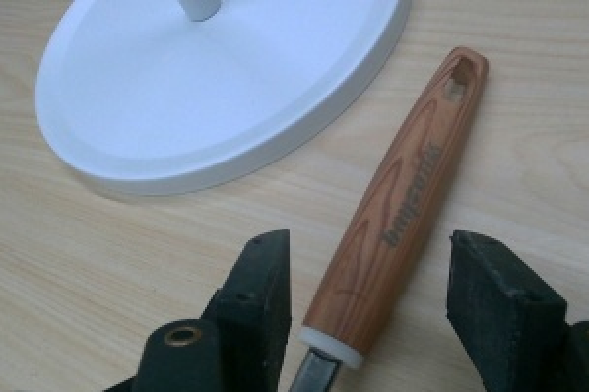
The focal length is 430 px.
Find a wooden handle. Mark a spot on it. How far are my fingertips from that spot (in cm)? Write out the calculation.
Where the fingertips would meet: at (367, 260), depth ≈ 11.2 cm
Wooden handle: at (379, 249), depth ≈ 13.0 cm
Forward = object depth - fingertip depth = 13.0 - 11.2 = 1.8 cm
Right of the fingertips ≈ 0.5 cm
Down from the fingertips ≈ -0.3 cm
Straight-line distance = √(forward² + right² + down²) = √(1.8² + 0.5² + (-0.3)²) = 1.9 cm
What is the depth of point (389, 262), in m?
0.130
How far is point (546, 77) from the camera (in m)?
0.160
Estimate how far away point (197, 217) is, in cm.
18.0
